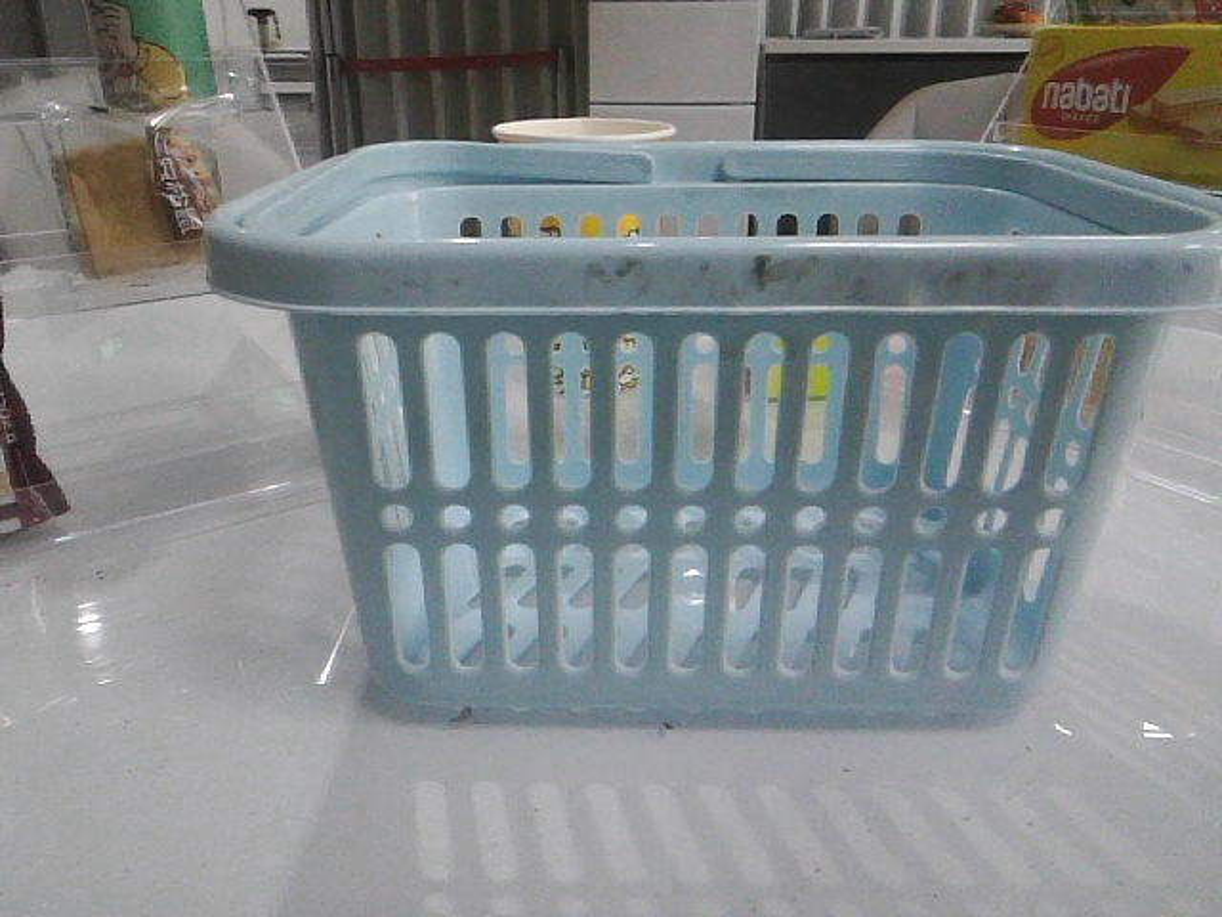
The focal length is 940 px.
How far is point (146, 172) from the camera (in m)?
0.531
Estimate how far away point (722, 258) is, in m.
0.244
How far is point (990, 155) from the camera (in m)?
0.431
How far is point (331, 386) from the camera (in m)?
0.288
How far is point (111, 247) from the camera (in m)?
0.531
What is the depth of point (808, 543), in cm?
30.3
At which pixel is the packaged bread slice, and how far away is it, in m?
(140, 174), 0.532 m
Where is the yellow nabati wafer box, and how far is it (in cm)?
(1138, 94), 59.1 cm
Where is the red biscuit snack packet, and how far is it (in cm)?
(31, 491), 46.2 cm
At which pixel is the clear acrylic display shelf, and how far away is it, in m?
(153, 421), 0.614 m
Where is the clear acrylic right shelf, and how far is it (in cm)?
(1012, 109), 65.6 cm
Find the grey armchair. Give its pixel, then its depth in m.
(976, 106), 1.639 m
